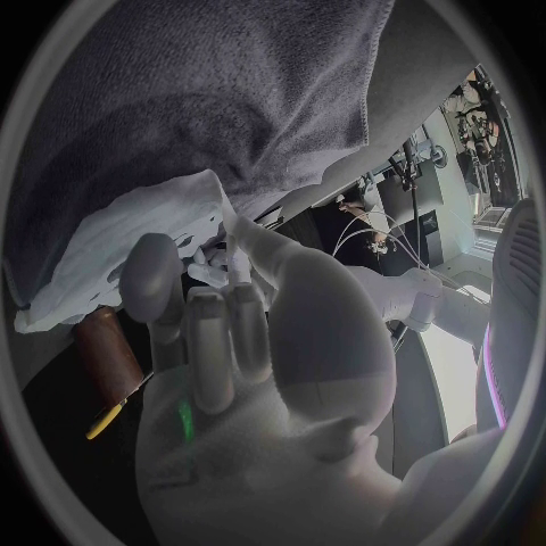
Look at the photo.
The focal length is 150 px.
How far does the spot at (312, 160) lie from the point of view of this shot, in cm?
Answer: Estimated at 15.7 cm.
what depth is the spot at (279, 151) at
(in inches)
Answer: About 4.4 in.
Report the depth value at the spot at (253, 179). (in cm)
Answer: I'd say 12.7 cm.
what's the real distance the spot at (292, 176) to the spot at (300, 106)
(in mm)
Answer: About 119 mm, straight-line.
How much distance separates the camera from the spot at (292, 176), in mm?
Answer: It's roughly 178 mm from the lens.
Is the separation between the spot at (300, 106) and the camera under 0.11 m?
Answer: Yes.
